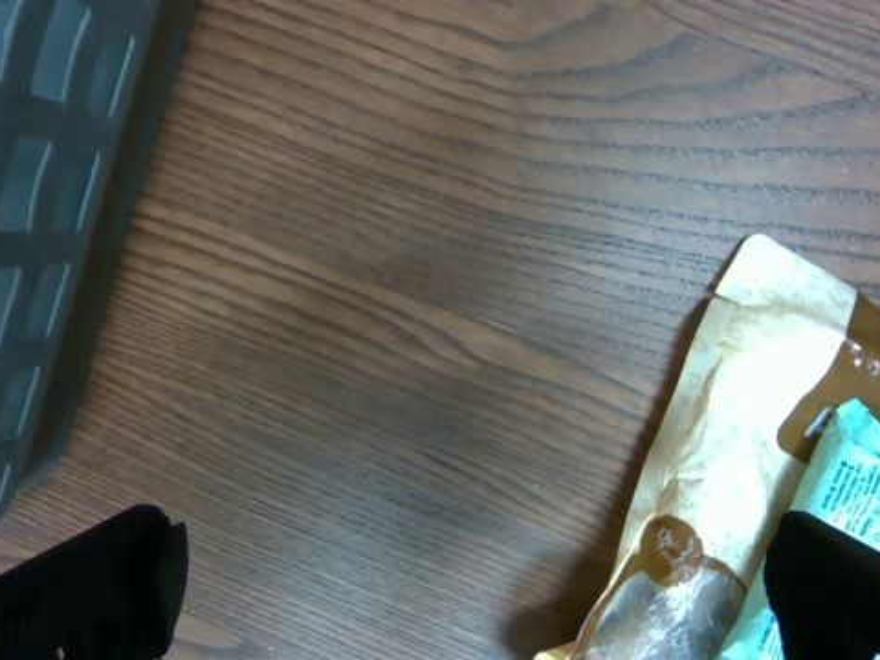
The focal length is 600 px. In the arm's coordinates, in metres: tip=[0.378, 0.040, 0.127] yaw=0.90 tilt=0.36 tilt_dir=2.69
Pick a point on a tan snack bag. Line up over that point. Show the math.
Tan snack bag: pixel (798, 349)
Spot straight below the gripper: (488, 383)
Offset right in the picture ≈ 0.107 m
Offset up in the picture ≈ 0.018 m
Picture right, in the arm's axes = (cos(yaw), sin(yaw)) = (cos(0.90), sin(0.90)) = (0.622, 0.783)
Picture up, in the arm's axes = (-sin(yaw), cos(yaw)) = (-0.783, 0.622)
Move = offset right × picture right + offset up × picture up = 0.107 × (0.622, 0.783) + 0.018 × (-0.783, 0.622) = (0.052, 0.095) m
New position = tip + move = (0.378, 0.040) + (0.052, 0.095) = (0.430, 0.135) m
Distance to move = √(0.052² + 0.095²) = 0.108 m
Lined up to begin with (within 0.02 m)? 0.108 ≥ 0.02, so no
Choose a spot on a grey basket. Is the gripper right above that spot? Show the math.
Grey basket: pixel (8, 85)
Spot straight below the gripper: (488, 383)
Offset right in the picture ≈ -0.115 m
Offset up in the picture ≈ 0.087 m
Picture right, in the arm's axes = (cos(yaw), sin(yaw)) = (cos(0.90), sin(0.90)) = (0.622, 0.783)
Picture up, in the arm's axes = (-sin(yaw), cos(yaw)) = (-0.783, 0.622)
Move = offset right × picture right + offset up × picture up = -0.115 × (0.622, 0.783) + 0.087 × (-0.783, 0.622) = (-0.140, -0.036) m
New position = tip + move = (0.378, 0.040) + (-0.140, -0.036) = (0.238, 0.004) m
Distance to move = √((-0.140)² + (-0.036)²) = 0.145 m
Lined up (within 0.02 m)? 0.145 ≥ 0.02, so no
